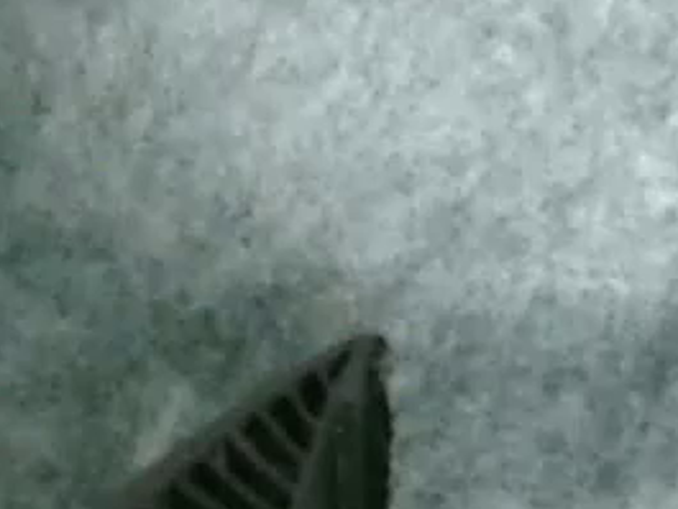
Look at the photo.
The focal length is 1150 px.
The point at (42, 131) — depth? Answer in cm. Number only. 14.9
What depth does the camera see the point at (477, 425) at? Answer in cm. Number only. 13.6
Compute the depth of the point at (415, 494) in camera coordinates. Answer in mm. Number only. 137
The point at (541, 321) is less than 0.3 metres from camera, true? Yep.
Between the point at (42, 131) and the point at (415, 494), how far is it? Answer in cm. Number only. 6.4
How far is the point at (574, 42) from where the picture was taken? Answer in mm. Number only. 137
